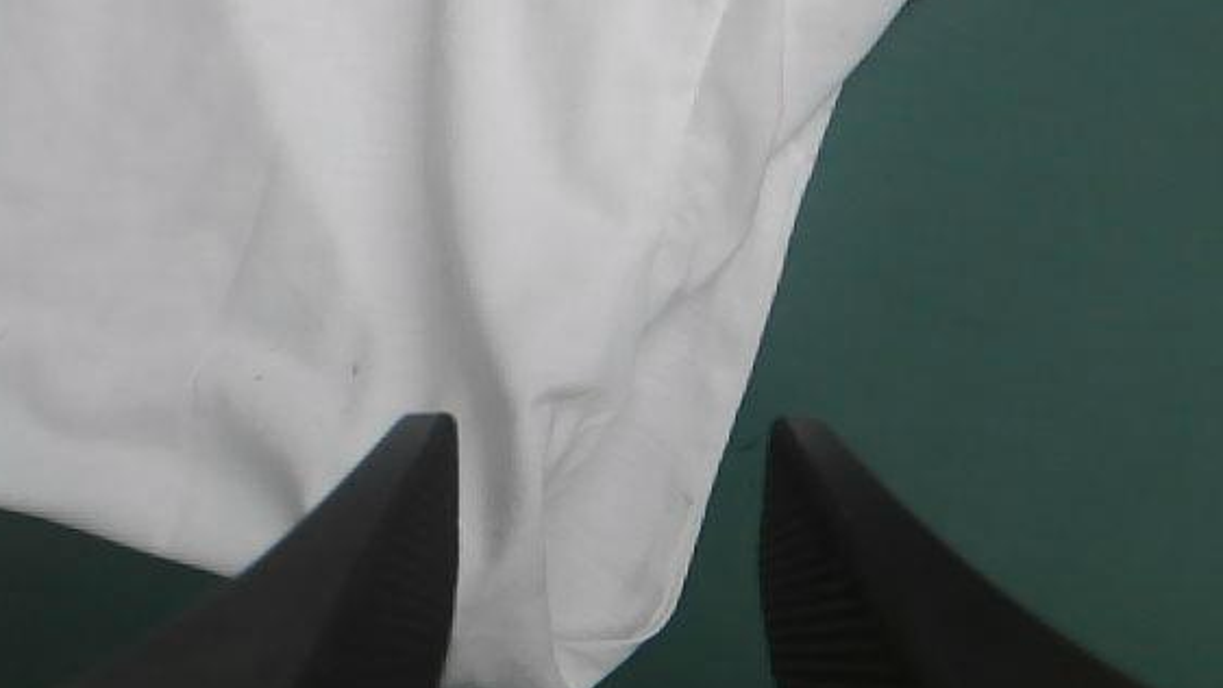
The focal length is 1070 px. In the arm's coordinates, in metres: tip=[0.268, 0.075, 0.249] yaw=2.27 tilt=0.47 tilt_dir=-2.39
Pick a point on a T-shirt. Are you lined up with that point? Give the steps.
T-shirt: pixel (366, 81)
Spot straight below the gripper: (617, 402)
Gap right in the picture ≈ -0.071 m
Gap up in the picture ≈ 0.085 m
Picture right, in the arm's axes = (cos(yaw), sin(yaw)) = (cos(2.27), sin(2.27)) = (-0.644, 0.765)
Picture up, in the arm's axes = (-sin(yaw), cos(yaw)) = (-0.765, -0.644)
Move = gap right × picture right + gap up × picture up = -0.071 × (-0.644, 0.765) + 0.085 × (-0.765, -0.644) = (-0.019, -0.109) m
Goal = tip + move = (0.268, 0.075) + (-0.019, -0.109) = (0.249, -0.034) m
Length of the move = √((-0.019)² + (-0.109)²) = 0.111 m
Lined up (within 0.02 m)? 0.111 ≥ 0.02, so no
